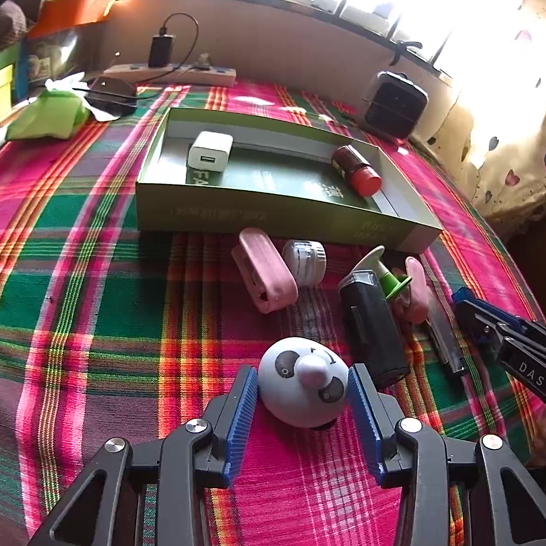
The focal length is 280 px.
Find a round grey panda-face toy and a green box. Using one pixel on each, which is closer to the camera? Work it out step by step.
Round grey panda-face toy: at (302, 377), depth ≈ 10.9 cm
Green box: at (279, 184), depth ≈ 22.9 cm
Depths: 10.9 < 22.9
Answer: round grey panda-face toy
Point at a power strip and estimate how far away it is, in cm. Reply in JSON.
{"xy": [188, 71], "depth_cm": 34.1}
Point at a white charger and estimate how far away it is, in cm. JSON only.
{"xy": [209, 153], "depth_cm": 19.6}
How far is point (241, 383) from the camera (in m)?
0.102
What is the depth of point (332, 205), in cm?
17.4
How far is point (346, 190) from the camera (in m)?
0.264
